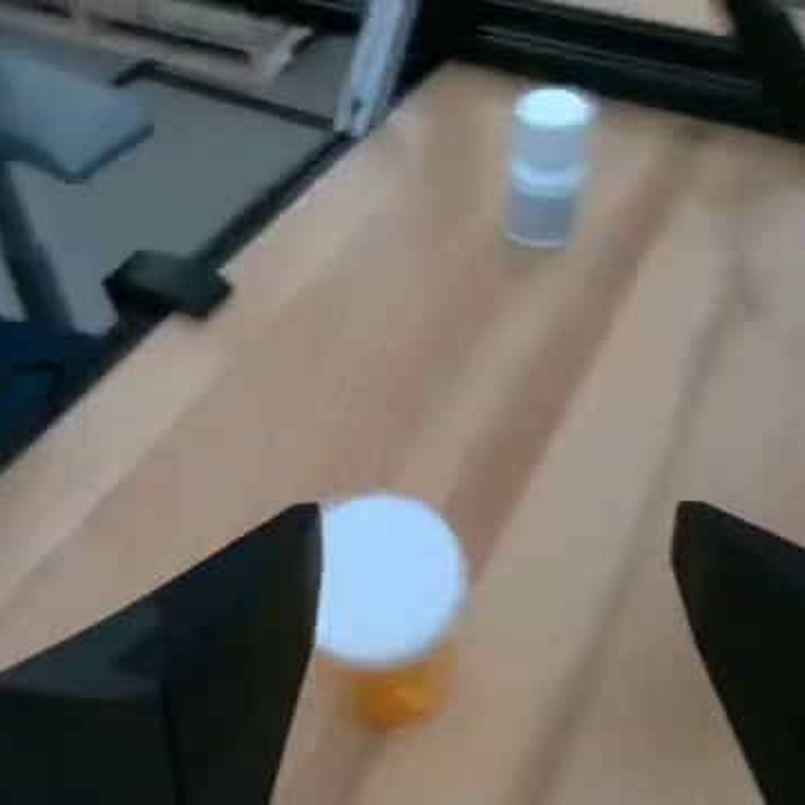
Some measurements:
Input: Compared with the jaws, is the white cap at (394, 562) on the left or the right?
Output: left
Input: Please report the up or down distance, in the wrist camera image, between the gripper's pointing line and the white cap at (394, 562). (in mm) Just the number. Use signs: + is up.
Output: -43
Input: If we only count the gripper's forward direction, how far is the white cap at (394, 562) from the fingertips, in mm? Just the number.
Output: 59
